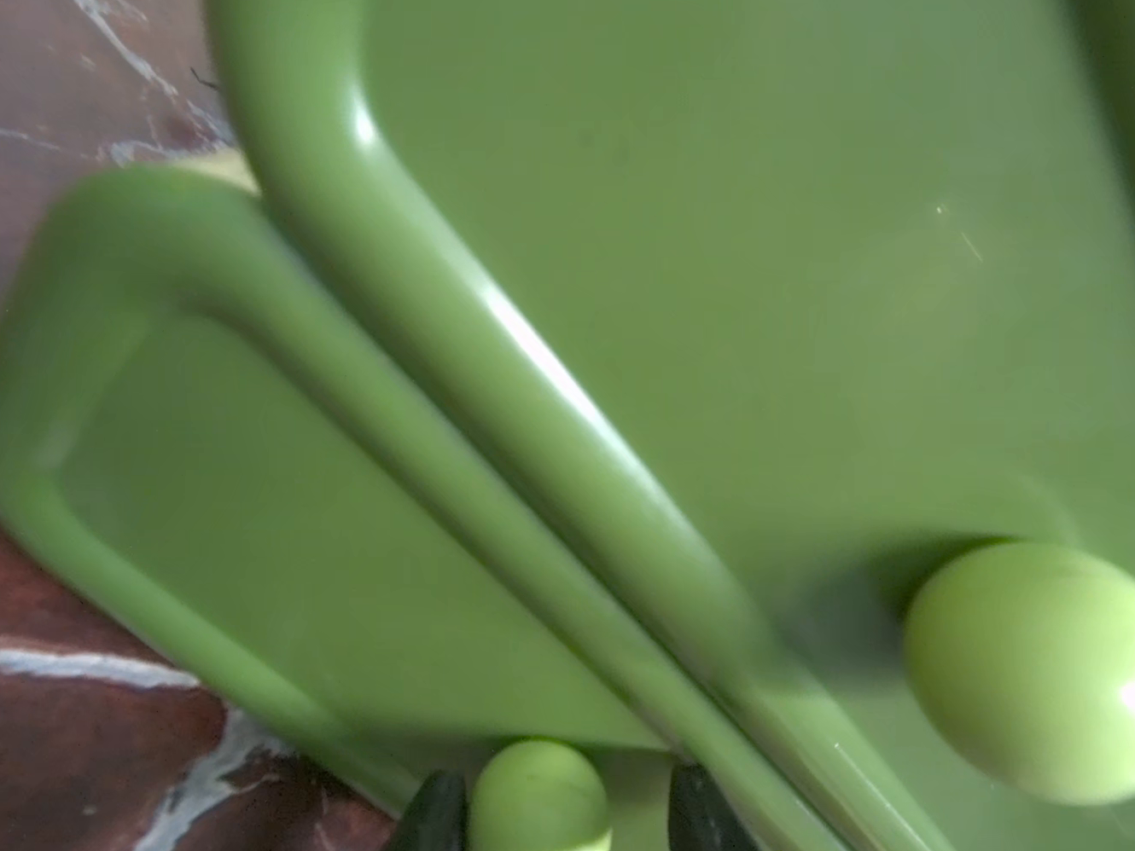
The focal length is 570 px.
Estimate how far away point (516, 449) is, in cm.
6.3
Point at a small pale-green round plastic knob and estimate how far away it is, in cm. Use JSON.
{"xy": [1054, 672], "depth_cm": 5.4}
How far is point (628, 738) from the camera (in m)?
0.091
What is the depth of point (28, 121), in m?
0.130
